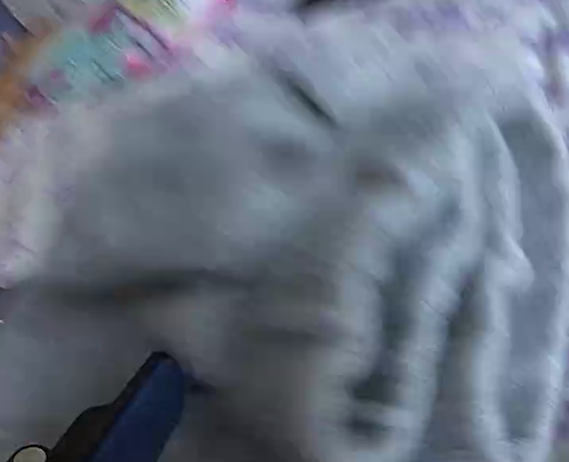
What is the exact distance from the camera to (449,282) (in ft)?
0.313

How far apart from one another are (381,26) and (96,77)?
44.6 centimetres

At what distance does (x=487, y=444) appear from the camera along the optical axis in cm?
7.5

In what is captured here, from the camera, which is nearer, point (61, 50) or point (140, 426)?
point (140, 426)

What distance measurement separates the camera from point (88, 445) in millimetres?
77

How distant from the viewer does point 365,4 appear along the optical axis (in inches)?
17.77

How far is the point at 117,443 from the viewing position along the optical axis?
0.082 meters

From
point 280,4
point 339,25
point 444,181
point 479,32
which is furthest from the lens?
point 280,4

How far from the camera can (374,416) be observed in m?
0.082

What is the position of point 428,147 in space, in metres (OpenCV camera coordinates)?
(0.031, -0.019, 0.104)

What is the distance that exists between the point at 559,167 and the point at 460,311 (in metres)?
0.054

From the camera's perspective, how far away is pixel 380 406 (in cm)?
8.3

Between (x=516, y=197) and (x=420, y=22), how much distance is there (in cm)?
29.2

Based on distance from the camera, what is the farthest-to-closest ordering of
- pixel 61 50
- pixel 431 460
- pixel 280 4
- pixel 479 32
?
pixel 61 50, pixel 280 4, pixel 479 32, pixel 431 460

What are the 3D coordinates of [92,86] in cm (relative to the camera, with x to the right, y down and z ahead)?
(-29.2, -20.6, 66.8)

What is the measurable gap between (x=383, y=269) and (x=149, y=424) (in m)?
0.059

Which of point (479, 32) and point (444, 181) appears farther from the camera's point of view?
point (479, 32)

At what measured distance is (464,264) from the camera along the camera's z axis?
9.9 cm

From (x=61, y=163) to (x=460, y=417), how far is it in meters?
0.480

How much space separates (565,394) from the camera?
124mm

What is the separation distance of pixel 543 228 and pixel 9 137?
2.745 ft

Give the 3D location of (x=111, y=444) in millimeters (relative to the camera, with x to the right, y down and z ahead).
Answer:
(-33, 38, 80)

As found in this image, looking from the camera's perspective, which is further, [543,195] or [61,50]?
[61,50]
